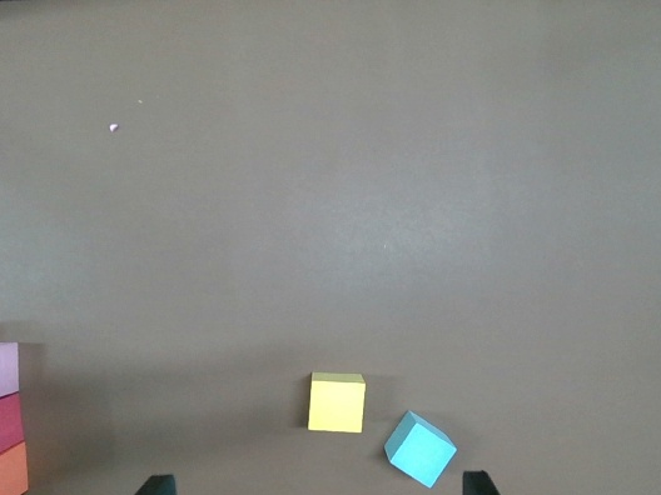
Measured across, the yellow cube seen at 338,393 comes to 6.1 centimeters.
